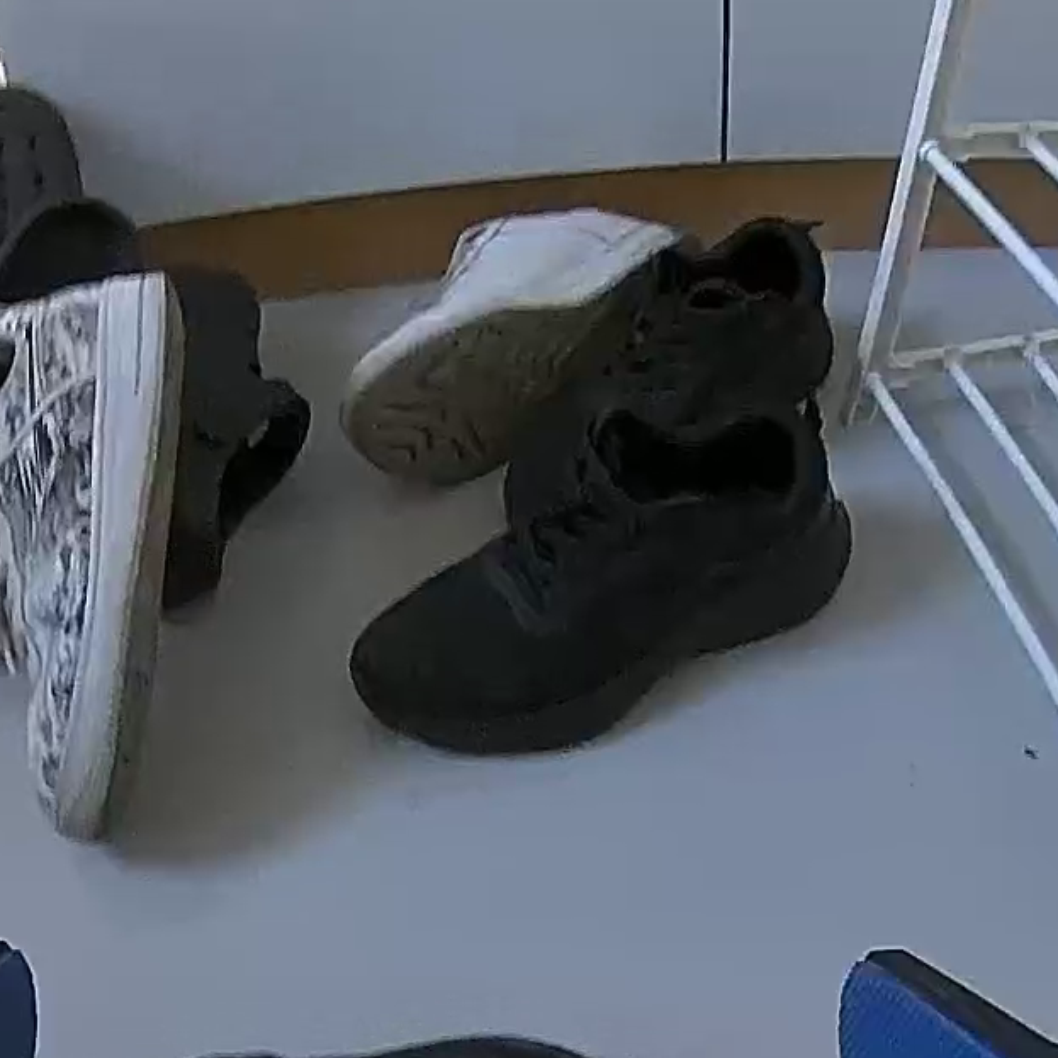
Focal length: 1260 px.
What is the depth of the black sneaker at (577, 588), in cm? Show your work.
Real span ≈ 27.7 cm
Edges: (367, 704), (825, 452)
Span in pixels = sqrt((825 - 367)^2 + (704 - 452)^2) = 523 px
Distance = focal length * real span / span in pixels = 1260 * 27.7 / 523 = 66.7 cm
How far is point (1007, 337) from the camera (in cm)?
86.4
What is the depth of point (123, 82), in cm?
78.2
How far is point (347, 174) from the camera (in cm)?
85.7
